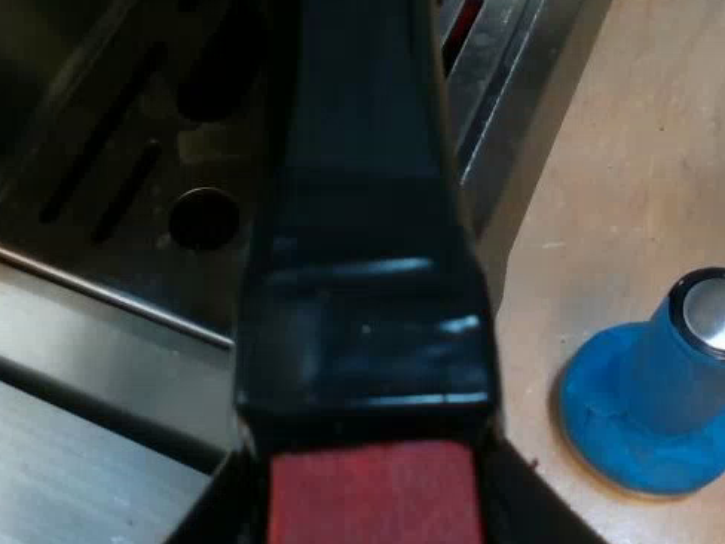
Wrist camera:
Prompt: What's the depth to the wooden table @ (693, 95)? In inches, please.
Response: The camera is separated from the wooden table @ (693, 95) by 12.6 in.

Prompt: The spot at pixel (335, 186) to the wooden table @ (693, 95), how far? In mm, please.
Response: A string stretched from the spot at pixel (335, 186) to the wooden table @ (693, 95) would measure 259 mm.

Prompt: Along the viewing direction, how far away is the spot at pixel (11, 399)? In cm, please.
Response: The distance from the camera to the spot at pixel (11, 399) is 21.7 cm.

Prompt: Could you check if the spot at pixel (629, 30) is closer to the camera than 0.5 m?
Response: Yes.

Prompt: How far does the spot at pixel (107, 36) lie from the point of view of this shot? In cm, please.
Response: The spot at pixel (107, 36) sits 26.4 cm from the camera.

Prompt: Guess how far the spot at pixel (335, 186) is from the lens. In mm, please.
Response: The spot at pixel (335, 186) has a depth from the camera of 96 mm.

